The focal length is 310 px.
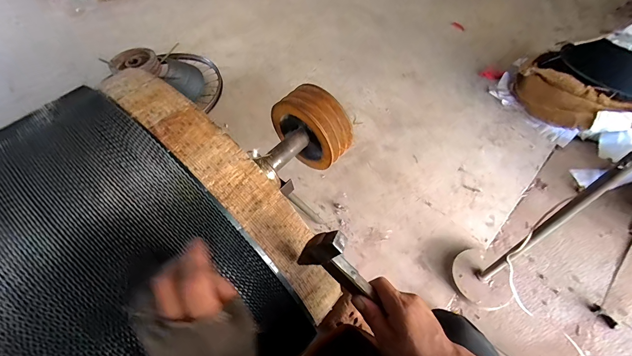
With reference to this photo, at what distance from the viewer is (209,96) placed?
146.7 cm

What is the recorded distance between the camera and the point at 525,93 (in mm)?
1275

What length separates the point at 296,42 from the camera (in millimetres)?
1761

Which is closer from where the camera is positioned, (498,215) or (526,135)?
(498,215)

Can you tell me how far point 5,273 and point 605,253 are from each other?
1334 mm

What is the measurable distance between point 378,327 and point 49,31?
265.8 centimetres

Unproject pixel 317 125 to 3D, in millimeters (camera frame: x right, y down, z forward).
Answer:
(4, -114, 670)

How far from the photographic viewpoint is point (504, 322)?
829mm

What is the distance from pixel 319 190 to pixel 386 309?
797mm

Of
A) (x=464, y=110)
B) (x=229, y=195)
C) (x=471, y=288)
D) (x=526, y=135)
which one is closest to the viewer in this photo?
(x=229, y=195)

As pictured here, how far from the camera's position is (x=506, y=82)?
1.341 meters

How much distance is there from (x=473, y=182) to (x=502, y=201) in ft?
0.360

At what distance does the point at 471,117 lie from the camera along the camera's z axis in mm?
1276

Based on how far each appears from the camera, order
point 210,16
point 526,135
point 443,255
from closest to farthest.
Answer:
point 443,255, point 526,135, point 210,16

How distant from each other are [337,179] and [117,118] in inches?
33.88

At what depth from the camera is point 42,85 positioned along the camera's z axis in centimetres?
158.3

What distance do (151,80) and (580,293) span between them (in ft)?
3.789

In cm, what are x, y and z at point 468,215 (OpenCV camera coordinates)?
(51.6, 12.6, 103.9)

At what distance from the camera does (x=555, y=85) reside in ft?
3.708

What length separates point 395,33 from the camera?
184.8cm

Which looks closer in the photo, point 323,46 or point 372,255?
point 372,255

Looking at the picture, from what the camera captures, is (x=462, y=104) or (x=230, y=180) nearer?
(x=230, y=180)

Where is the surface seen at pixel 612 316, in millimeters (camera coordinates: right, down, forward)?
(788, 369, 816)
